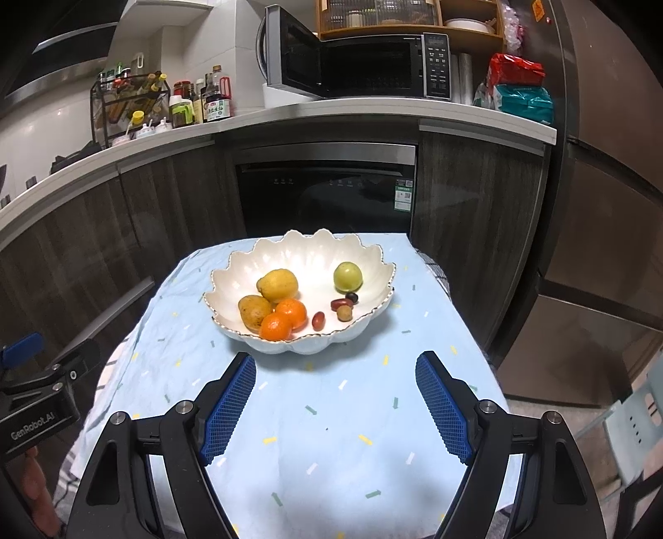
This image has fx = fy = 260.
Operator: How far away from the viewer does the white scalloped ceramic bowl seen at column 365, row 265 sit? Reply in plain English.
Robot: Roughly 16.9 inches from the viewpoint.
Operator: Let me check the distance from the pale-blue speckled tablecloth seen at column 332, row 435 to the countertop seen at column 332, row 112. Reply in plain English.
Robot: Best guess: 25.3 inches.
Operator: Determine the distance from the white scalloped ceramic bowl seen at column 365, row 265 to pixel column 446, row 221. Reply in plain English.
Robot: Somewhere around 12.3 inches.
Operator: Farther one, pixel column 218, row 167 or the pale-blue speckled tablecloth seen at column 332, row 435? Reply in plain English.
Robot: I think pixel column 218, row 167.
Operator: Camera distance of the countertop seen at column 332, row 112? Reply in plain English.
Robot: Roughly 20.4 inches from the viewpoint.
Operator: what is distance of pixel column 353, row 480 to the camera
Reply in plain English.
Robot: It's roughly 7.4 inches from the lens.
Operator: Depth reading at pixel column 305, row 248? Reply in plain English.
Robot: It's 18.9 inches away.
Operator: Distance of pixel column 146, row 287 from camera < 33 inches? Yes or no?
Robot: yes
